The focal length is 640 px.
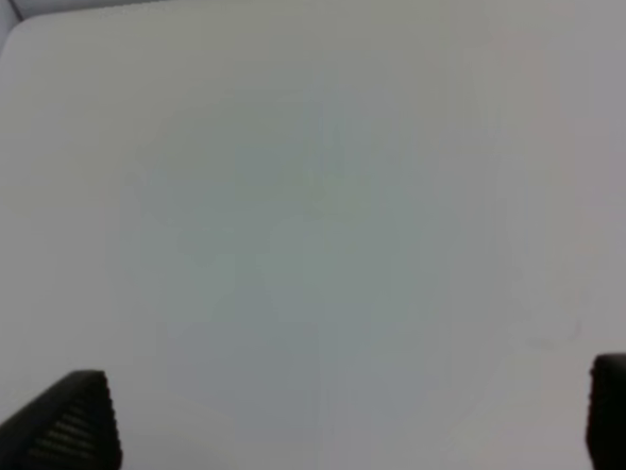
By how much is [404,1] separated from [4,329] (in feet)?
1.083

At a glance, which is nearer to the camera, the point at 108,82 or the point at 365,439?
the point at 365,439

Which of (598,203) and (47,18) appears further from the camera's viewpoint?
(47,18)

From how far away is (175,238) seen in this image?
34.9 cm

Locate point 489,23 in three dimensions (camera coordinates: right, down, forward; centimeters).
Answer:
(11.6, -13.9, 43.1)

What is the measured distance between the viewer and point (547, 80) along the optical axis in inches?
15.48

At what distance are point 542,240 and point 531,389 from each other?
8.0cm

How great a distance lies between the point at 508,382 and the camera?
282 mm

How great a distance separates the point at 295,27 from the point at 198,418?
11.05 inches

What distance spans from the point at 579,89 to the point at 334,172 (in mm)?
154

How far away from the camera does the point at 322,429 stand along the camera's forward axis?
27.9cm

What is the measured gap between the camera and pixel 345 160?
37.0 cm

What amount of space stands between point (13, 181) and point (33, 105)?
2.62 inches

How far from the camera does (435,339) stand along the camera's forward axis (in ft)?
0.976

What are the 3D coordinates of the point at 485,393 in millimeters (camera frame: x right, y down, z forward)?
(74, 68, 280)

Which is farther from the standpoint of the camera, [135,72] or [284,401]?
[135,72]

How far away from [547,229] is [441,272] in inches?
2.32

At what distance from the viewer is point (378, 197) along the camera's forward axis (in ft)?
1.152

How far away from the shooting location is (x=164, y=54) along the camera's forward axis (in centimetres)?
44.6

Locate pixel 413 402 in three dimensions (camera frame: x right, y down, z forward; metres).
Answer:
(0.044, 0.072, 0.281)

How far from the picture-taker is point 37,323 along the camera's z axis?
1.068 ft
